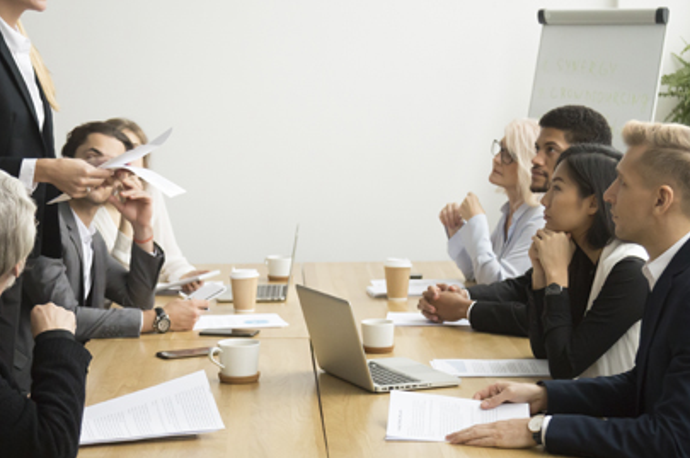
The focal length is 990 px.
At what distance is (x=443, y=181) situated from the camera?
520cm

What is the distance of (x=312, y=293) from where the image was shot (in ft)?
6.91

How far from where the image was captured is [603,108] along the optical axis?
445 cm

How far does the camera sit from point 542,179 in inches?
126

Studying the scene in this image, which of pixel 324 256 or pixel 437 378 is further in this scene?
pixel 324 256

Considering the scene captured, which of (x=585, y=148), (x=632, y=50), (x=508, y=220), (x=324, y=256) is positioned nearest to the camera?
(x=585, y=148)

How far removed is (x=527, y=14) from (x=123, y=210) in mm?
2777

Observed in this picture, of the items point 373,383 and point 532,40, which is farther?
point 532,40

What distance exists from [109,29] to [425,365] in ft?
10.9

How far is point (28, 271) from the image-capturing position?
2.47 m

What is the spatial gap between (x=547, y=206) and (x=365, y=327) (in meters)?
0.54

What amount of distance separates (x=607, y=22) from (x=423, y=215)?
1.38 meters

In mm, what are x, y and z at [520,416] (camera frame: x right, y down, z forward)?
(339, 361, 1912)

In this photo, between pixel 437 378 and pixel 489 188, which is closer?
pixel 437 378

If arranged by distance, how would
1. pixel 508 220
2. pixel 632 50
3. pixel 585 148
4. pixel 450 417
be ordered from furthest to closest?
pixel 632 50, pixel 508 220, pixel 585 148, pixel 450 417

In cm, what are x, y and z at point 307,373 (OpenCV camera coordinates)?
(-9, 33, 228)

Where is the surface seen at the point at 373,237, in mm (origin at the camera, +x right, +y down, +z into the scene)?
(154, 44, 5228)

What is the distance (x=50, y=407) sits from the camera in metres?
1.70

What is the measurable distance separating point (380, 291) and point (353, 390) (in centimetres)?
114

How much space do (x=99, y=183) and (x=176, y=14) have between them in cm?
274

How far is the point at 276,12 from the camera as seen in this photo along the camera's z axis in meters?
5.06

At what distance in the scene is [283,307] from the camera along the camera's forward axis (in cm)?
310

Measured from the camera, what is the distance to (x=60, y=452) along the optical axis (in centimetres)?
165
